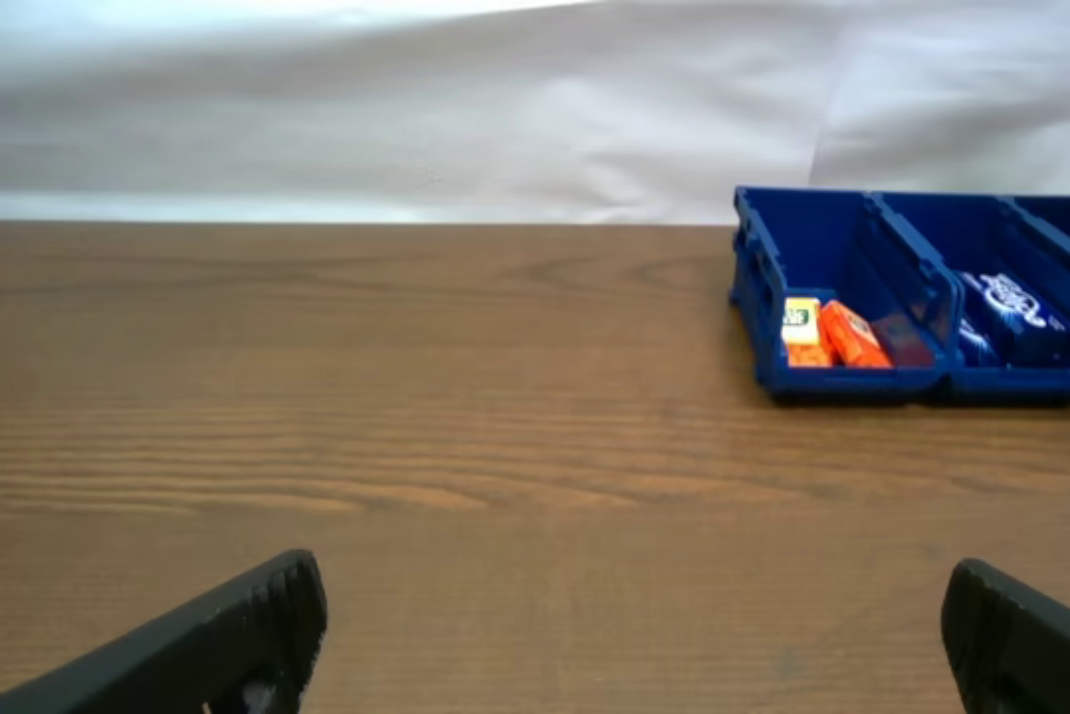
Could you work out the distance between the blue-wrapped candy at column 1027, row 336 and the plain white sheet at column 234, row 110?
Approx. 63.2 cm.
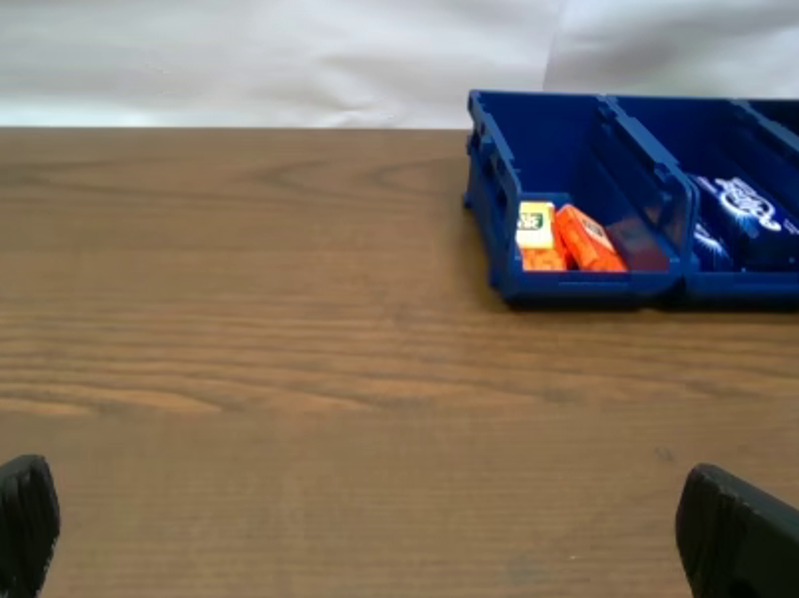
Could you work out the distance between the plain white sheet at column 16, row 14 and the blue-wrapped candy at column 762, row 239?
Approx. 59.3 cm.
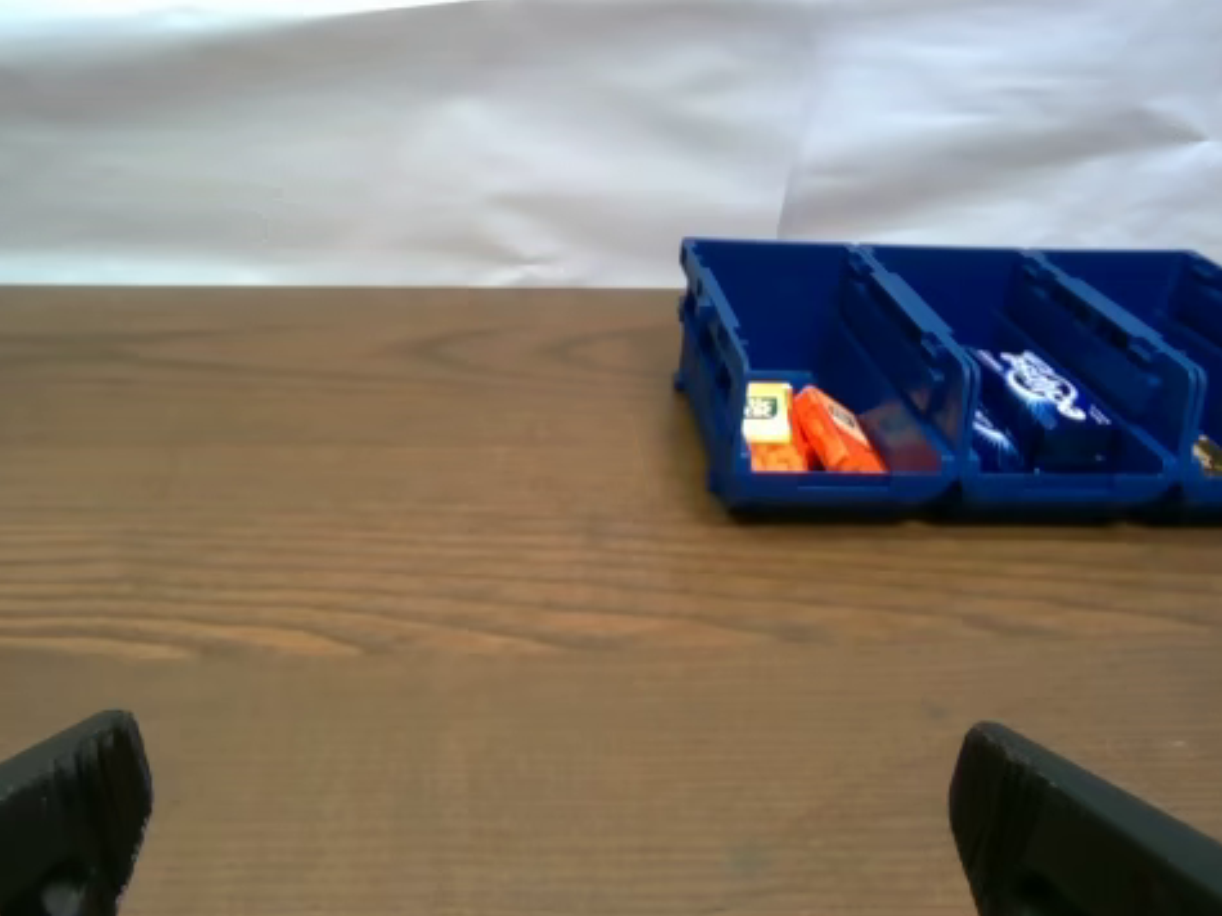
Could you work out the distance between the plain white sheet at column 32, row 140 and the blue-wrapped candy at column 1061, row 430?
Approx. 63.1 cm.
